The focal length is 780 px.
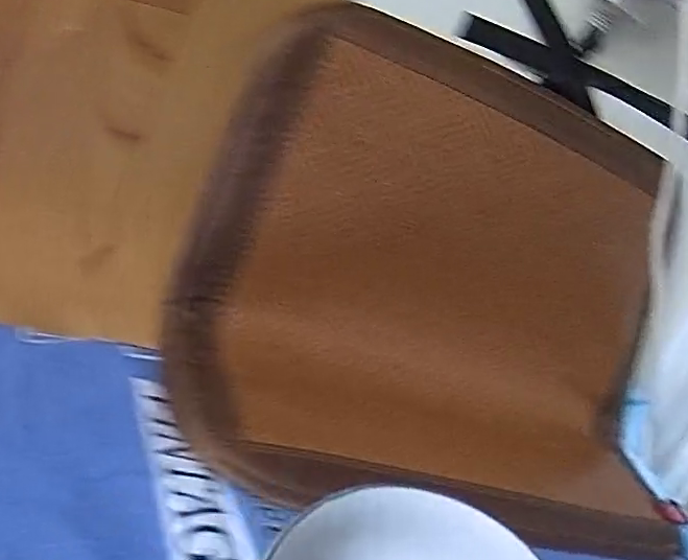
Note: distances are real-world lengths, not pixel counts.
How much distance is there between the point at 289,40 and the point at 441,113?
10.3 cm

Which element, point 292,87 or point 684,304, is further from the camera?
point 684,304

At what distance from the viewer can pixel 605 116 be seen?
54.3 centimetres

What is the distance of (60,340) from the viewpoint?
41.3 cm

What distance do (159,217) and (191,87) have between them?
8.4 cm

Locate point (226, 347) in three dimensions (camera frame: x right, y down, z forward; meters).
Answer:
(-0.070, 0.040, 0.462)

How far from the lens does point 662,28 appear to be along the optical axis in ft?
1.728

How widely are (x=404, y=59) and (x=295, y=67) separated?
2.62 inches

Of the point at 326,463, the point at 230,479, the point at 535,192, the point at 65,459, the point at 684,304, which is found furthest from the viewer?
the point at 684,304

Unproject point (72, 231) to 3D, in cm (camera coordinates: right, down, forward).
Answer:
(-16.4, -3.5, 45.9)

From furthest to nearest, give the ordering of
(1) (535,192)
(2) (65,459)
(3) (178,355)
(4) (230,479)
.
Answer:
(1) (535,192) > (3) (178,355) > (4) (230,479) > (2) (65,459)

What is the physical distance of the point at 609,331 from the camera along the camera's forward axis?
22.75 inches

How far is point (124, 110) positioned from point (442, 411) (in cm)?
27.4

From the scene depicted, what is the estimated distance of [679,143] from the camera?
0.582m

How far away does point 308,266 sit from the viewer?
48.3 centimetres

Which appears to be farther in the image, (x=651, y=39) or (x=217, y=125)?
(x=651, y=39)

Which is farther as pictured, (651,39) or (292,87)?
(651,39)

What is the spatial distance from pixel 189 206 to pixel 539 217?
0.231m

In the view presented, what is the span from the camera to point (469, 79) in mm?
479

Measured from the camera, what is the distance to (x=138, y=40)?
0.425m

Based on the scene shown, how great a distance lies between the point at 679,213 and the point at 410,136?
0.272m

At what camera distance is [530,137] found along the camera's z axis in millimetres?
500

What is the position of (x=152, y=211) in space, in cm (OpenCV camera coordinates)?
(-11.6, -4.5, 47.2)
